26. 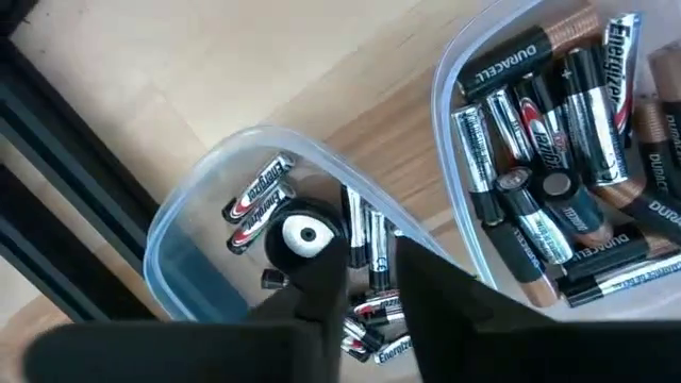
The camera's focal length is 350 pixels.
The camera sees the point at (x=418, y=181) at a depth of one hundred seventy-four millimetres.
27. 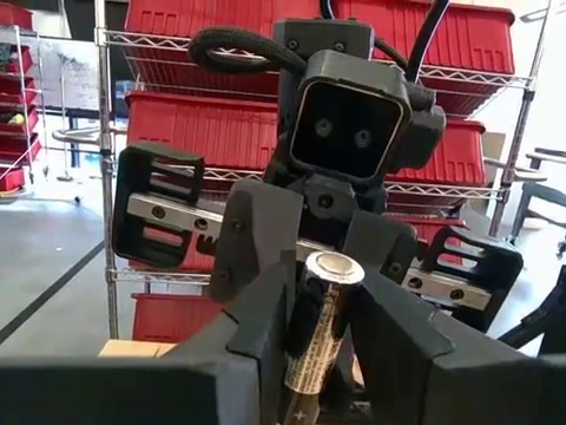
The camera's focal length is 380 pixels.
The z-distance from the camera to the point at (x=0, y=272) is two thousand four hundred sixty millimetres.
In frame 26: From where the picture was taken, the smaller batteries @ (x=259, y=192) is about one hundred seventy-one millimetres away.
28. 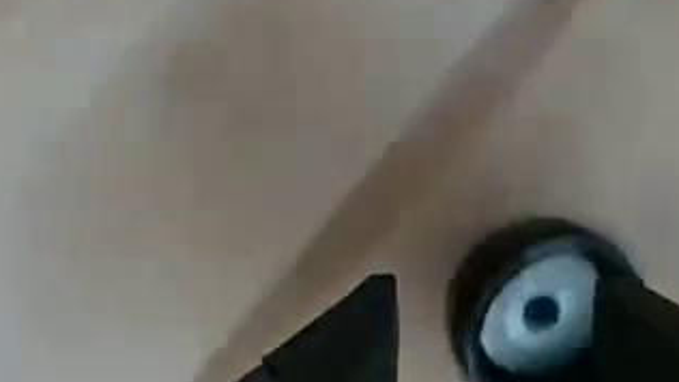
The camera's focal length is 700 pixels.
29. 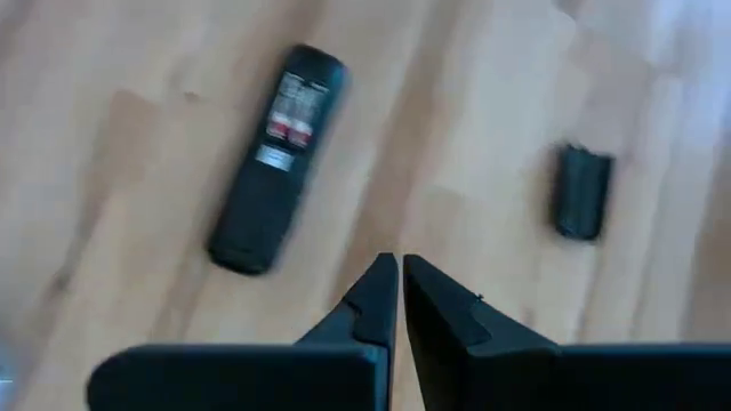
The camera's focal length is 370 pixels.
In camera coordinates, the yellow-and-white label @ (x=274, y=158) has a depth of two hundred twelve millimetres.
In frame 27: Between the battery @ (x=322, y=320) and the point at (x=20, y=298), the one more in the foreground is the battery @ (x=322, y=320).
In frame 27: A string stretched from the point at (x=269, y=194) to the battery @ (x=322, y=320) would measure eighty-six millimetres.
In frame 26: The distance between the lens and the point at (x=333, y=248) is ninety-three millimetres.
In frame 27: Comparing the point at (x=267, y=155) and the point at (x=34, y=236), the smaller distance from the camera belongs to the point at (x=267, y=155).
